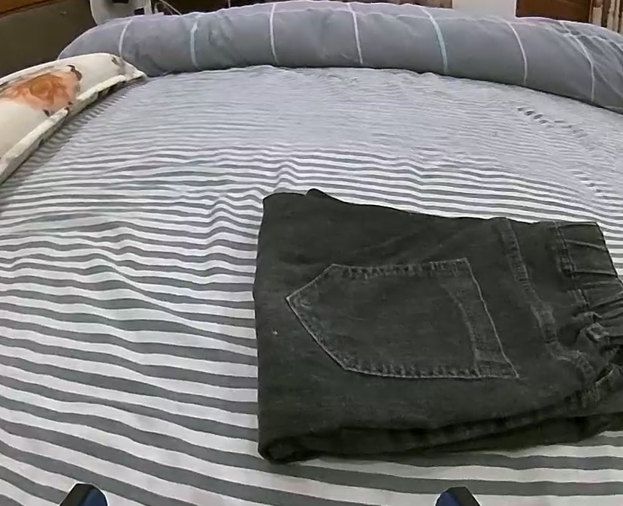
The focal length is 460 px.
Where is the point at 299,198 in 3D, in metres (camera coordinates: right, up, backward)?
(-0.010, 0.049, -0.414)

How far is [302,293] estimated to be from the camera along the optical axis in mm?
312

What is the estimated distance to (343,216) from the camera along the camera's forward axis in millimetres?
395

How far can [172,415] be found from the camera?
0.852 feet

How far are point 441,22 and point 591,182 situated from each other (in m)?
0.644

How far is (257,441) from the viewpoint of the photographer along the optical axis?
245 mm

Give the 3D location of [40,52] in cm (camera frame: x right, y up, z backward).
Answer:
(-88.3, 75.5, -129.1)

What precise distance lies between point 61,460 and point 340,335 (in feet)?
0.627

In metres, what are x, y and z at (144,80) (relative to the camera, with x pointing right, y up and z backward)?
(-0.388, 0.442, -1.029)

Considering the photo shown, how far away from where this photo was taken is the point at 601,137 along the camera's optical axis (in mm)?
766

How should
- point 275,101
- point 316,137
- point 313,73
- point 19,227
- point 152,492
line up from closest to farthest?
point 152,492 → point 19,227 → point 316,137 → point 275,101 → point 313,73

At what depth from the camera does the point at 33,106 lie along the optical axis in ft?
2.086

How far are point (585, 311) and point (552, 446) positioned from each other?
0.361ft

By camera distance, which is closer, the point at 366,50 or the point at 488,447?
the point at 488,447

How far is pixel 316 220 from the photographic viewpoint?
0.388 metres

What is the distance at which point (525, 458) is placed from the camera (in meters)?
0.238

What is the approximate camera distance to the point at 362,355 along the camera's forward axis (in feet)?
0.899

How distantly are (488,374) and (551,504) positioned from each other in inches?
3.54

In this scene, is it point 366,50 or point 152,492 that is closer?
point 152,492

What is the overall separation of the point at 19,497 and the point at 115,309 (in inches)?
6.49

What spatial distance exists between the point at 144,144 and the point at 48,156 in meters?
0.171

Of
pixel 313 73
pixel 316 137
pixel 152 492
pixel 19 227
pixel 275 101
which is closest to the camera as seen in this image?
pixel 152 492

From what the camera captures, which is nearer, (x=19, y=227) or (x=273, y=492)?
(x=273, y=492)
